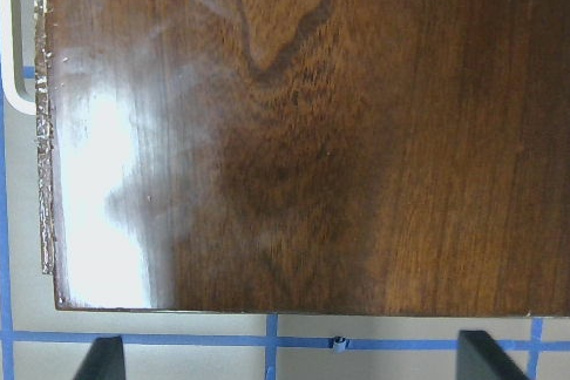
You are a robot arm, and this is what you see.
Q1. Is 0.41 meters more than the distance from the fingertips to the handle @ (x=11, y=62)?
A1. yes

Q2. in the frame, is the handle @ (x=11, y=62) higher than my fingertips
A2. yes

